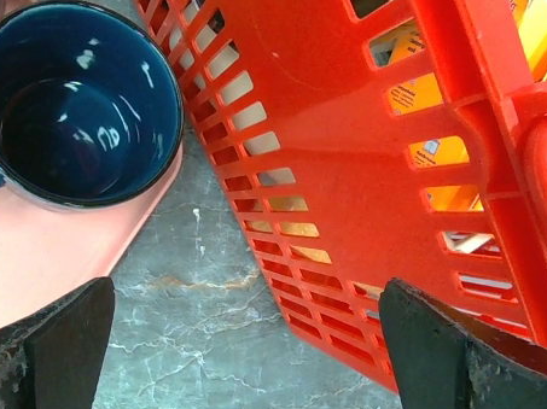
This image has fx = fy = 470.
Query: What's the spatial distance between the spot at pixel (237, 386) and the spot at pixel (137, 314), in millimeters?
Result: 88 millimeters.
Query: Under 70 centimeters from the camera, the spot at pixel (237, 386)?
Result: Yes.
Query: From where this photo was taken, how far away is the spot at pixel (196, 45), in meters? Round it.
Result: 0.25 meters.
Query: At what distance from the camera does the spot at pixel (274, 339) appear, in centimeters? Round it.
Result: 34 centimeters.
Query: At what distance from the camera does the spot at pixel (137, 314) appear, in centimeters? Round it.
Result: 29 centimeters.
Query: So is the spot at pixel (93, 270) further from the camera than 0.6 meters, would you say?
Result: No.
